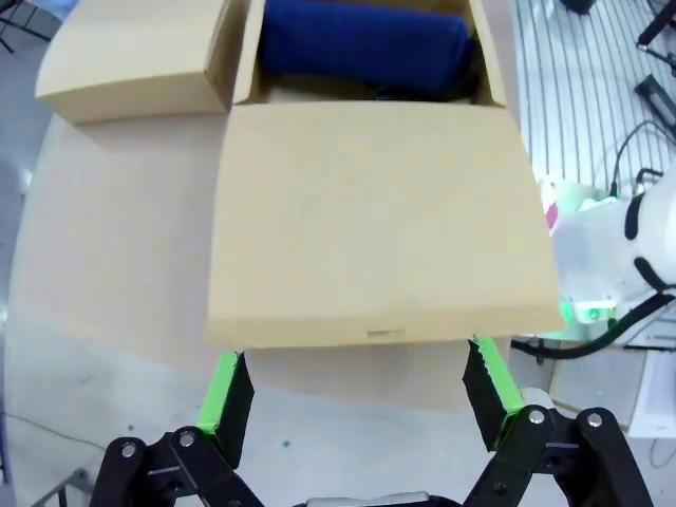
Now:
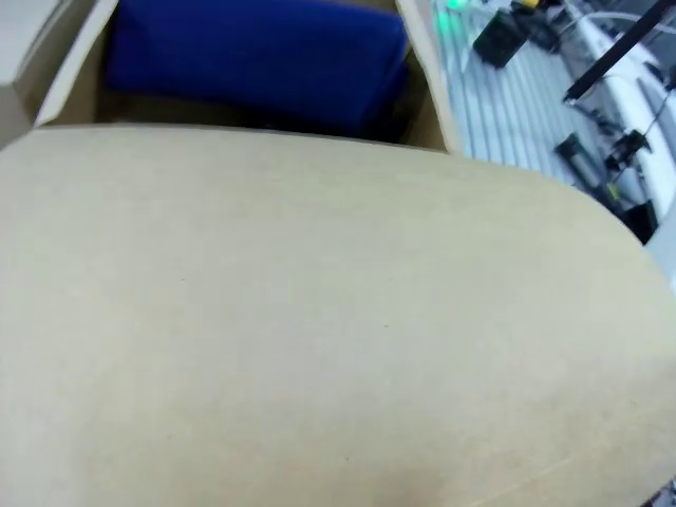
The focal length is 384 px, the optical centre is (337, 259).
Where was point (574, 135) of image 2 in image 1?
[651, 76]
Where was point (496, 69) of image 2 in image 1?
[580, 14]
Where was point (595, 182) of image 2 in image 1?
[672, 119]
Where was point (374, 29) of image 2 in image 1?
[440, 26]
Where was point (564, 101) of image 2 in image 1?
[637, 46]
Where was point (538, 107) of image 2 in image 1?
[620, 49]
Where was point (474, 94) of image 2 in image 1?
[559, 39]
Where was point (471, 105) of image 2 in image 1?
[556, 49]
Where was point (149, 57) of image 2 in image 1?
[294, 50]
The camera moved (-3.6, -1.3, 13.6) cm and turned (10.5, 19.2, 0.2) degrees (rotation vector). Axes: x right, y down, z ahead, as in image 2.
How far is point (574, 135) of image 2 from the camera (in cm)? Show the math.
Same point in image 1: (651, 76)
Lens distortion: too large to triangulate
Depth ≈ 58.7 cm
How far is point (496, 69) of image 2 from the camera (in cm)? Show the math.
Same point in image 1: (580, 14)
Lens distortion: too large to triangulate
Depth ≈ 66.1 cm
